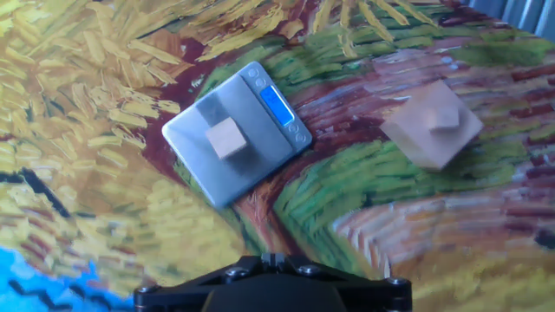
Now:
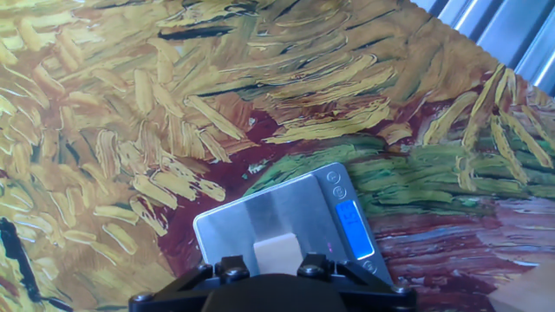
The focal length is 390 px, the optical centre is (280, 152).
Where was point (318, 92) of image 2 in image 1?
[227, 12]
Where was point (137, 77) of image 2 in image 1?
[87, 37]
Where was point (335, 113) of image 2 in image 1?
[244, 25]
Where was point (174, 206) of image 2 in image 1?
[145, 125]
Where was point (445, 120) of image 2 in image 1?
[325, 10]
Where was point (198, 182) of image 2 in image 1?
[157, 103]
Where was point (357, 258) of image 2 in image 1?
[283, 125]
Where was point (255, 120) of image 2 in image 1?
[185, 46]
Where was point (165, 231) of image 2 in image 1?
[144, 144]
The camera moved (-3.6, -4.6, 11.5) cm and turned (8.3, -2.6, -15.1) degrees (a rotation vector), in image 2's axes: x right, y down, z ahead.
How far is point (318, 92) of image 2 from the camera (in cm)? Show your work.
Same point in image 1: (227, 12)
Lens distortion: small
Corrected for the turn = (227, 12) rotated by (-8.3, 2.6, 15.1) degrees = (276, 67)
Shift in x = 276 - 318 = -42 px
Pixels from centre = 276 - 280 = -4 px
Depth = (focal length × move right - pixels from centre × move ahead) / shift = (390 × (-3.6) - (-4) × 11.5) / (-42) = (-1404 - (-46)) / (-42) = -1358 / (-42) = 32.3 cm
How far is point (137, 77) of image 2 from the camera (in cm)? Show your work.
Same point in image 1: (87, 37)
Lens distortion: small
Corrected for the turn = (87, 37) rotated by (-8.3, 2.6, 15.1) degrees = (142, 56)
Shift in y = 56 - 77 = -21 px
Pixels from centre = 56 - 152 = -96 px
Depth = (focal length × move down - pixels from centre × move ahead) / shift = (390 × (-4.6) - (-96) × 11.5) / (-21) = (-1794 - (-1104)) / (-21) = -690 / (-21) = 32.9 cm
